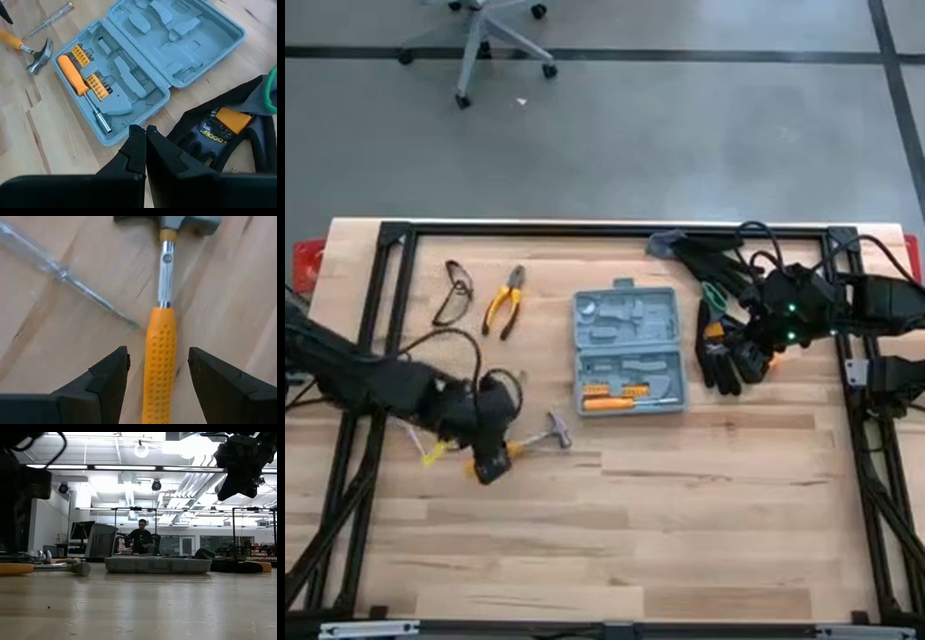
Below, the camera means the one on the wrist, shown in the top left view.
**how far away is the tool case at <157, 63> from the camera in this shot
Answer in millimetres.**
276 millimetres

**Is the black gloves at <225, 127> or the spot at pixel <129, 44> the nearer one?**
the black gloves at <225, 127>

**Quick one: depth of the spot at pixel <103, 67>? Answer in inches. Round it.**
12 inches

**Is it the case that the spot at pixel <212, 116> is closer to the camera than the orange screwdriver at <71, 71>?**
yes

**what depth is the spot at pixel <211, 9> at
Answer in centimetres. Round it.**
28 centimetres

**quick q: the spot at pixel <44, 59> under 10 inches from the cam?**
no

